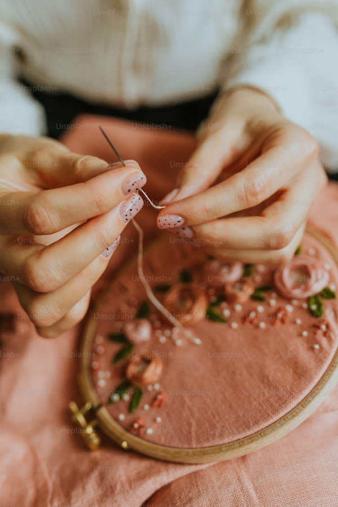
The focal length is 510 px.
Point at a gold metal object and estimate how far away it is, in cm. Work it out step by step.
Position in the image: (85, 425)
Edge pixels: (74, 401), (96, 448)
Size in pixels = √((96 − 74)² + (448 − 401)²) = 52 px
Physical size ≈ 2.5 cm
Distance = focal length × physical size ÷ size in pixels = 510 × 2.5 ÷ 52 = 24.5 cm
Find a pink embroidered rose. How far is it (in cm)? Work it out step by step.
Position in the image: (300, 278)
Edge pixels: (274, 280), (328, 276)
Size in pixels = √((328 − 274)² + (280 − 276)²) = 54 px
Physical size ≈ 2.7 cm
Distance = focal length × physical size ÷ size in pixels = 510 × 2.7 ÷ 54 = 25.5 cm
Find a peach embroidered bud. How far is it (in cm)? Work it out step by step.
Position in the image: (186, 303)
Edge pixels: (169, 289), (204, 317)
Size in pixels = √((204 − 169)² + (317 − 289)²) = 45 px
Physical size ≈ 2.3 cm
Distance = focal length × physical size ÷ size in pixels = 510 × 2.3 ÷ 45 = 26.1 cm
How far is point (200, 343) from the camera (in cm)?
25.4
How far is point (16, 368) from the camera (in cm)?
27.1
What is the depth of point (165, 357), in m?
0.255
